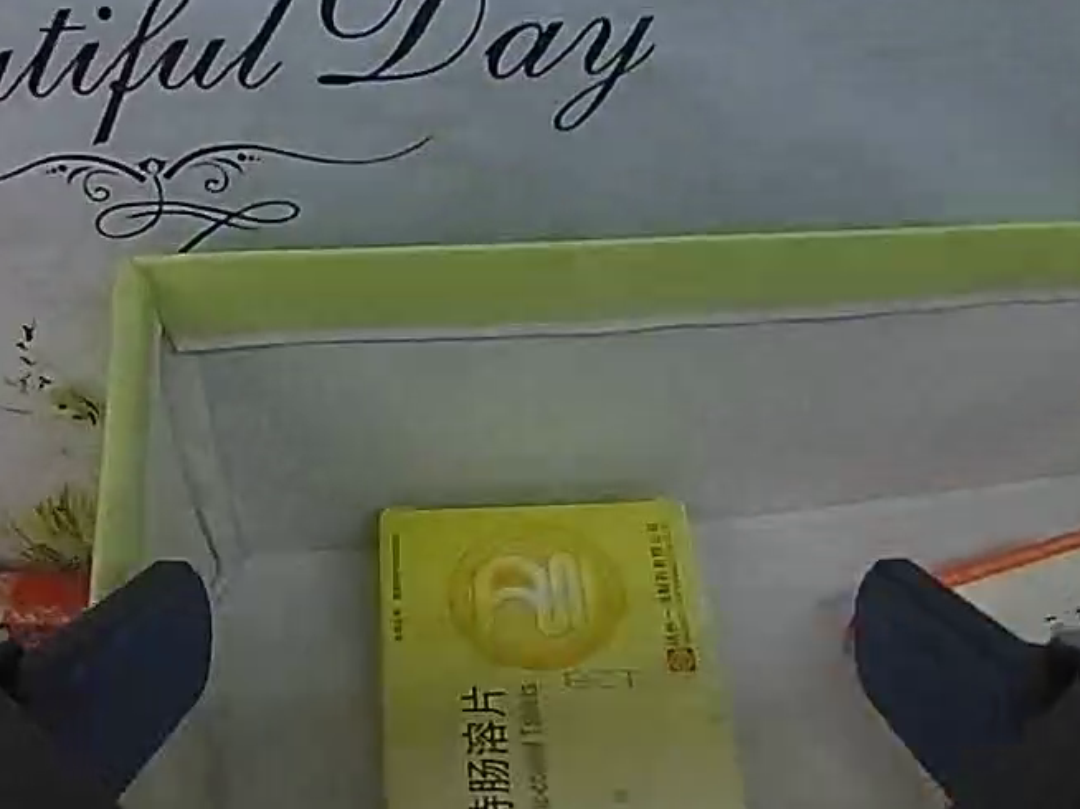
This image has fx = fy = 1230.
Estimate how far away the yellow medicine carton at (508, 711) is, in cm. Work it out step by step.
Actual size ≈ 6.6 cm
Opposite edges: (379, 717), (724, 703)
Size in pixels = √((724 − 379)² + (717 − 703)²) = 345 px
Distance from the camera = focal length × actual size / size in pixels = 1230 × 6.6 / 345 = 23.5 cm
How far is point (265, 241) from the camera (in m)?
0.220
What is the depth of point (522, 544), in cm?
24.8
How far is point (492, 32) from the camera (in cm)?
19.7
